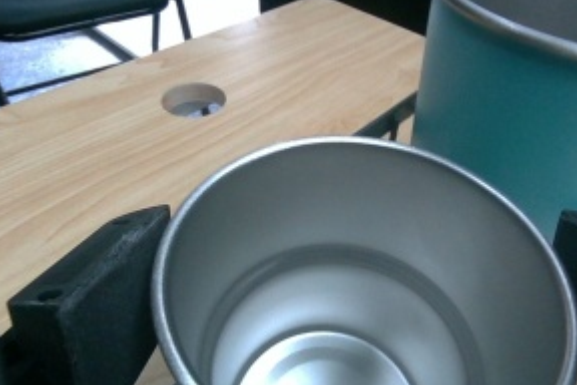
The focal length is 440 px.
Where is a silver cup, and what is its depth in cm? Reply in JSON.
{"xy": [367, 307], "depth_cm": 12.4}
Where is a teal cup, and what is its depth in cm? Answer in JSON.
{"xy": [557, 105], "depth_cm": 9.8}
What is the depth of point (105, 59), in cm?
150.2
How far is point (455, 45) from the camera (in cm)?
10.9
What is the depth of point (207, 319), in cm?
9.4
